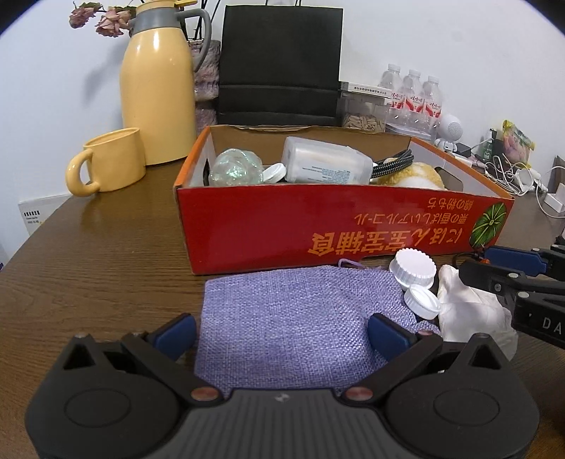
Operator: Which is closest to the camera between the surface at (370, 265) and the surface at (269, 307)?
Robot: The surface at (269, 307)
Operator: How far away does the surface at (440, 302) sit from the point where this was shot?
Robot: 6.7 inches
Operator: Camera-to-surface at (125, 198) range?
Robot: 11.7 inches
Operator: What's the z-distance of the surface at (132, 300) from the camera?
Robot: 6.6 inches
